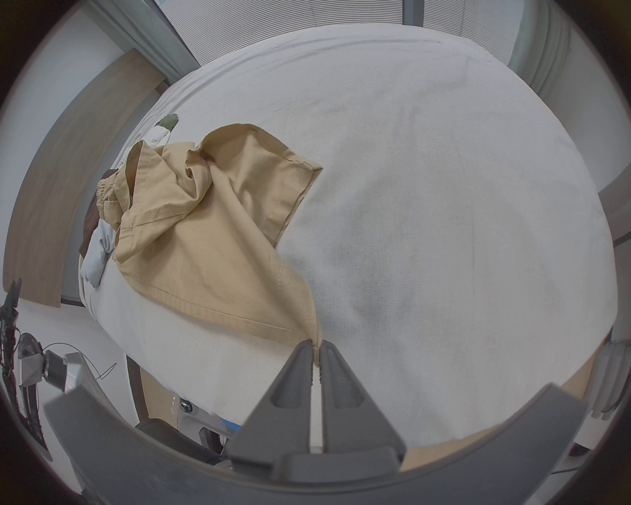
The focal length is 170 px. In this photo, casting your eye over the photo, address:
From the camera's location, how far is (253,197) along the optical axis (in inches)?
6.69

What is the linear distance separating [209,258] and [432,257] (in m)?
0.219

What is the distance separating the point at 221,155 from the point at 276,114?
0.417 feet

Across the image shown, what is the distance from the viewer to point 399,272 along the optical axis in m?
0.140

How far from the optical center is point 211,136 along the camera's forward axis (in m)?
0.160

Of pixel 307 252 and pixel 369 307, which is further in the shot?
pixel 307 252

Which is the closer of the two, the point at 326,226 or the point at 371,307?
the point at 371,307

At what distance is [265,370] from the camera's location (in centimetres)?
14.4

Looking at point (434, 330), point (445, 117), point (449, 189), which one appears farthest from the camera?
point (445, 117)

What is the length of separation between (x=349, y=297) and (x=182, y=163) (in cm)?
26.1

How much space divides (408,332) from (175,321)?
272mm

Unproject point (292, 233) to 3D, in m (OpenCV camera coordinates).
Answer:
(-0.023, -0.019, 0.169)

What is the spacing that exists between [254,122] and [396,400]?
40.9cm

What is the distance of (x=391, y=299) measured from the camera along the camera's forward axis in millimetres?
136

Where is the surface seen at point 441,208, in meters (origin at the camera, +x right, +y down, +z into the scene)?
(0.124, -0.043, 0.141)

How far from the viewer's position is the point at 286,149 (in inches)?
7.12

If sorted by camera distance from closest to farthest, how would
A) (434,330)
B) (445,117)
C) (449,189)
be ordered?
(434,330)
(449,189)
(445,117)

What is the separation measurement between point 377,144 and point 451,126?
12.5cm

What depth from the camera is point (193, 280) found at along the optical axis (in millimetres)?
166

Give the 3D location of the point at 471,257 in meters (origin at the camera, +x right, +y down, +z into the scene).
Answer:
(0.148, 0.005, 0.126)

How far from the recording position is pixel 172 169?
0.183m

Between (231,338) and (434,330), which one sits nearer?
(434,330)

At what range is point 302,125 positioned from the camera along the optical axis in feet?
0.675
